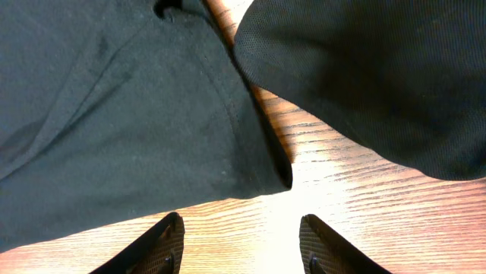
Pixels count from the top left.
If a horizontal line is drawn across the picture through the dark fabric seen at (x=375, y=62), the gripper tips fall below it.
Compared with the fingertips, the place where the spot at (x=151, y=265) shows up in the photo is lower.
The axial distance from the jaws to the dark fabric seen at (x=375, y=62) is 4.7 centimeters.
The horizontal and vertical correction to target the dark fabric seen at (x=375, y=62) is 6.3 centimeters to the right and 5.5 centimeters up.
